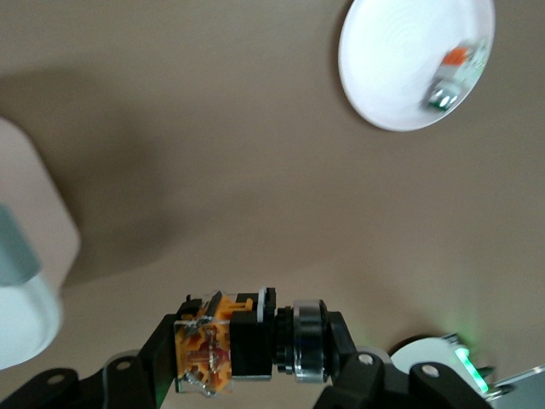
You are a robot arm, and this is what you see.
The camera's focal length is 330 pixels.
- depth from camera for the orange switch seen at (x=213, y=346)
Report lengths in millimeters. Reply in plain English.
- The orange switch seen at (x=213, y=346) sits about 132 mm away.
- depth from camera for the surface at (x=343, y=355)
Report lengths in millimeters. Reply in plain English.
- The surface at (x=343, y=355) sits about 118 mm away.
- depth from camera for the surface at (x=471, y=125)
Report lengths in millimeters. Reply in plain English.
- The surface at (x=471, y=125) sits about 442 mm away.
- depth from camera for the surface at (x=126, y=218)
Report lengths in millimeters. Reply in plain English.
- The surface at (x=126, y=218) sits about 420 mm away.
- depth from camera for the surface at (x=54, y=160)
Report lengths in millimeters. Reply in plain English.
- The surface at (x=54, y=160) sits about 377 mm away.
